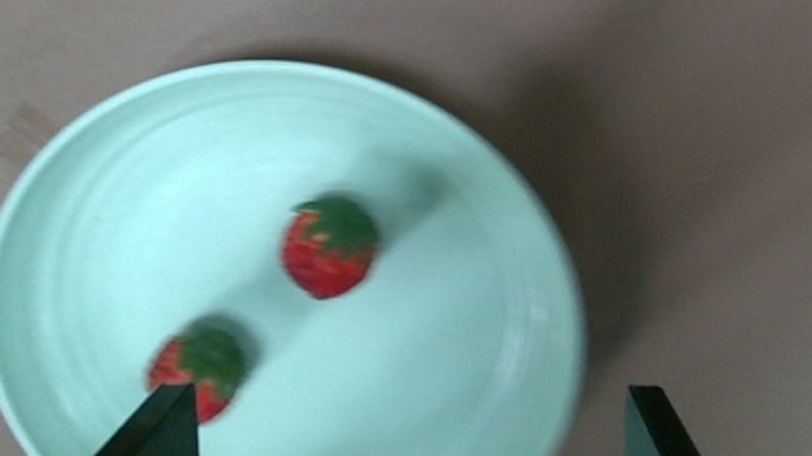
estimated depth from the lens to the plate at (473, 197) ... 23.7 centimeters.
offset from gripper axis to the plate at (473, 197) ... Right: 1.5 centimeters; up: 3.3 centimeters.
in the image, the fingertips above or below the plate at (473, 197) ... Below.
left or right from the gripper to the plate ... Right.
